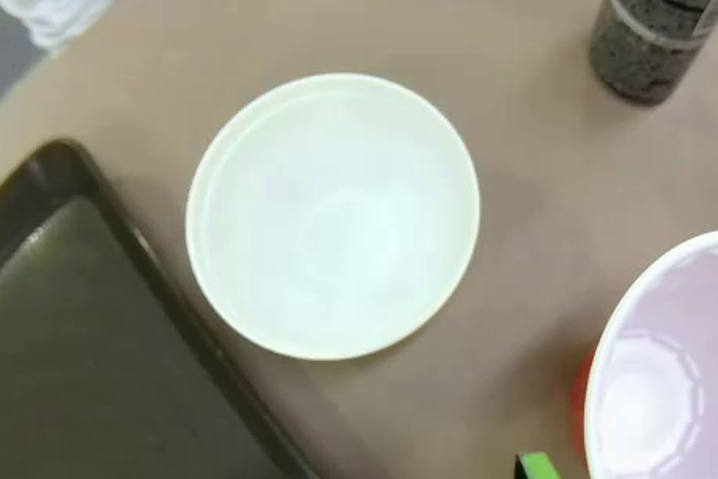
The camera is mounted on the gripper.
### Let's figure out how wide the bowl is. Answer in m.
Approx. 0.112 m.

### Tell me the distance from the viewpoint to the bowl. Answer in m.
Approx. 0.251 m.

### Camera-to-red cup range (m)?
Approx. 0.203 m.

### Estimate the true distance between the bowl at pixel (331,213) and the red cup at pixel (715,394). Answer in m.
Approx. 0.188 m.

